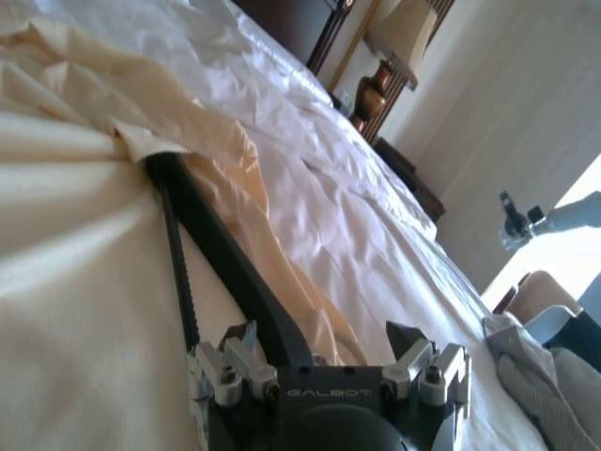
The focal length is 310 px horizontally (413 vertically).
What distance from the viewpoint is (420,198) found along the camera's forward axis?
2.601 meters

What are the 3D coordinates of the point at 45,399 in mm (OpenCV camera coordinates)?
(-129, 63, 152)

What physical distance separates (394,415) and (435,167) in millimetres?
3312

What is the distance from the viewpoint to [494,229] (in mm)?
2732

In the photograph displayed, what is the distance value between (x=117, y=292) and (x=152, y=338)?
3.6cm

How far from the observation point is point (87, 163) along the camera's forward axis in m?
0.263

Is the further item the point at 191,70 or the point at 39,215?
the point at 191,70

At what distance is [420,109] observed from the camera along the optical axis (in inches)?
112.06

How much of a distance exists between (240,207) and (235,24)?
0.985 m

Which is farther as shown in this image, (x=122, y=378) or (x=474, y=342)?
(x=474, y=342)

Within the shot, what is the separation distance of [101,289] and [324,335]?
20.5 cm

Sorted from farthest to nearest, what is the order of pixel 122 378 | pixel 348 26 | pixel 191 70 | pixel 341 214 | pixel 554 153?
pixel 554 153 > pixel 348 26 > pixel 341 214 > pixel 191 70 > pixel 122 378

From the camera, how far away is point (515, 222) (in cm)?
108.8

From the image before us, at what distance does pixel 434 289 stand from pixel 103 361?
2.580 feet

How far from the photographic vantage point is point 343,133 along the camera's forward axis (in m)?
1.038

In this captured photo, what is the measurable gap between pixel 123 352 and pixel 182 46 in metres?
0.497

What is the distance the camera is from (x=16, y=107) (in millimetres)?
240

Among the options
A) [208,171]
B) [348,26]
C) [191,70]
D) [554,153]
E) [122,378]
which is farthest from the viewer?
[554,153]

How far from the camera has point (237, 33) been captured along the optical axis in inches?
33.31

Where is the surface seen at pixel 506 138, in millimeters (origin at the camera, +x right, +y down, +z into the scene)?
(1868, -639, 2791)

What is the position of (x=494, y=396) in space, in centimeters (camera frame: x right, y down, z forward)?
(36.1, 23.5, 57.4)

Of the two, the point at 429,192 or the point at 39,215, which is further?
the point at 429,192

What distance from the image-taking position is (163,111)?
34.8 cm
